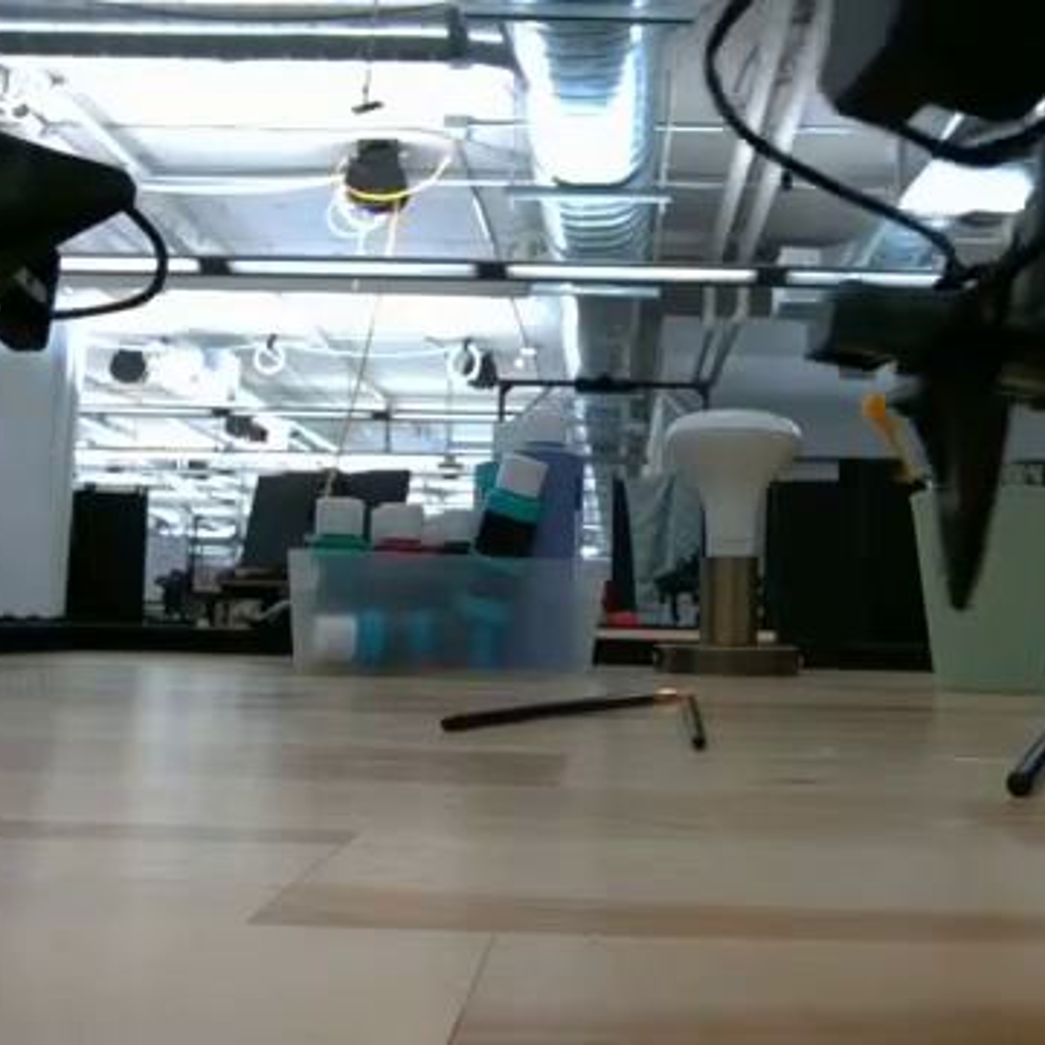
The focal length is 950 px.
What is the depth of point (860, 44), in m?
0.28
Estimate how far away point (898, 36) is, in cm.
27.1
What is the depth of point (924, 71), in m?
0.28
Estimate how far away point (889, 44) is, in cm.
27.4
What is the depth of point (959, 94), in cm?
28.9
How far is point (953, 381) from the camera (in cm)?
29.5
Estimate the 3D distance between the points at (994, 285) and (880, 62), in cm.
9.5
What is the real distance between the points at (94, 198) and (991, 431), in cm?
34.3
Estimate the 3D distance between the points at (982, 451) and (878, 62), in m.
0.12
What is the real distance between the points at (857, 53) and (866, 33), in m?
0.006
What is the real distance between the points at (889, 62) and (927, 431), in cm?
11.7
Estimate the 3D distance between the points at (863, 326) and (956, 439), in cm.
4.6
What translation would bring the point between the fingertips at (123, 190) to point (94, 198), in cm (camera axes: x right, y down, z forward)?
-0.7, 0.7, -0.9
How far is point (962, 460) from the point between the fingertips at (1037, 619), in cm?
6.7
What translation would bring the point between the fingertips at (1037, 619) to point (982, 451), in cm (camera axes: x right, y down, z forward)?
-2.9, -5.5, -2.6
